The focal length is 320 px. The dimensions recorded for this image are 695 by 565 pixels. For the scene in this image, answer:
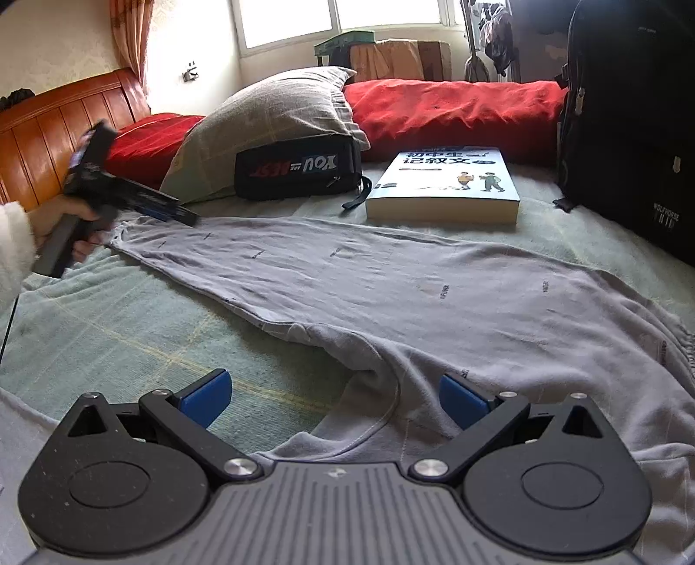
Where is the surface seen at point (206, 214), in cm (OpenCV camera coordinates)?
(-21.8, -14.2, 49.8)

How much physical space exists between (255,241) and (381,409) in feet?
0.889

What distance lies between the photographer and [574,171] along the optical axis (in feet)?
1.165

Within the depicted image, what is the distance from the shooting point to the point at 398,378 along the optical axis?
0.533 feet

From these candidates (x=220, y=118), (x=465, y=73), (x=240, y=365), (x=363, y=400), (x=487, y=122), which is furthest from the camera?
(x=465, y=73)

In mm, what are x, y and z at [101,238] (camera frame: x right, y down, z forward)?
(-277, -72, 303)

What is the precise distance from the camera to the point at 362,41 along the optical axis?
1244mm

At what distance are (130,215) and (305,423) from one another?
66.5 cm

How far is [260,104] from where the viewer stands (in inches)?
21.07

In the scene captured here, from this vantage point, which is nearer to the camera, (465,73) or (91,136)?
(91,136)

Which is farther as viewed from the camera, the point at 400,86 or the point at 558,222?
the point at 400,86

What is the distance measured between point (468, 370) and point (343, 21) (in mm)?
2494

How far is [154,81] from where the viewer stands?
1316 mm

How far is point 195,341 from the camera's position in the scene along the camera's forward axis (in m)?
0.234

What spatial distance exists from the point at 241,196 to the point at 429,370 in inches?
17.56

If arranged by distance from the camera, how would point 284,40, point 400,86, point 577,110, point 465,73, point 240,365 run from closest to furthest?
point 240,365 < point 577,110 < point 400,86 < point 465,73 < point 284,40

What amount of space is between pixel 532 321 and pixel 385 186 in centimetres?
27.4

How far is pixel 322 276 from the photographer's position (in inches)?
11.32

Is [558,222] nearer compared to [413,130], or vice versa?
[558,222]

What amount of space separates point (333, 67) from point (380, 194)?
0.766 meters

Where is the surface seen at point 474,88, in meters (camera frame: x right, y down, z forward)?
(0.332, -0.511, 0.612)

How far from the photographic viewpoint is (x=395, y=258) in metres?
0.294

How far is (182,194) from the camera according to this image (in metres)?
0.558
